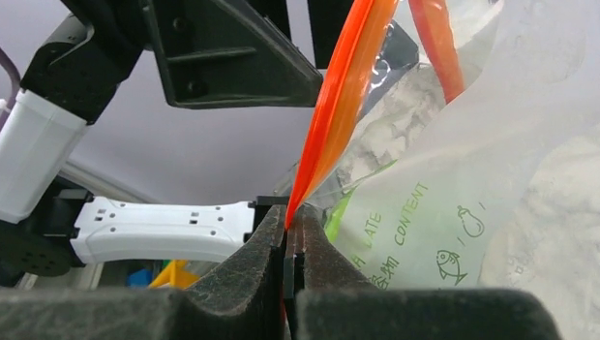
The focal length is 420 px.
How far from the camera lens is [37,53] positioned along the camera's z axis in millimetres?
288

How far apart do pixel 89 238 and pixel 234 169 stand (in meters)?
0.355

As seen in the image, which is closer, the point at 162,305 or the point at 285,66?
the point at 162,305

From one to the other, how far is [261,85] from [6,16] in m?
0.572

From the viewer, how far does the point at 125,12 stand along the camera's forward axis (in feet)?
0.930

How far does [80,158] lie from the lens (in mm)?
724

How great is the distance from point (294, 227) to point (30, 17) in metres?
0.627

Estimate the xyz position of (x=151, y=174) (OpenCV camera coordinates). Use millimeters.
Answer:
(-267, 9, 761)

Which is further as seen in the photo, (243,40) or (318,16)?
(318,16)

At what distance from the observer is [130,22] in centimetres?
28.7

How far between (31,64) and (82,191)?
0.716ft

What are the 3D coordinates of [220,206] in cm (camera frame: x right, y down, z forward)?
(-9.1, 4.2, 48.3)

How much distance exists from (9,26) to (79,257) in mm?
354

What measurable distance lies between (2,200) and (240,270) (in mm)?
405

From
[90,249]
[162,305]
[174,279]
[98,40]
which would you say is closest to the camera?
[162,305]

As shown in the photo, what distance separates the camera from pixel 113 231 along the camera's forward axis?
453 millimetres

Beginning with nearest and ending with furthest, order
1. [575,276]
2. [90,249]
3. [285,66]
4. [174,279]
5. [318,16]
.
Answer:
[285,66] → [318,16] → [575,276] → [90,249] → [174,279]

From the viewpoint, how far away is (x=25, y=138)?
35.1 cm

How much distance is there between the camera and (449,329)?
0.032 metres

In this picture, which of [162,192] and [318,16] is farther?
[162,192]

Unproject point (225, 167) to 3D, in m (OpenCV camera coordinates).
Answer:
(-0.137, -0.005, 0.775)

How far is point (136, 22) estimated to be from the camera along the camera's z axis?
11.26 inches

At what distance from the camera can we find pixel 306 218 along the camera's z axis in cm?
12.6
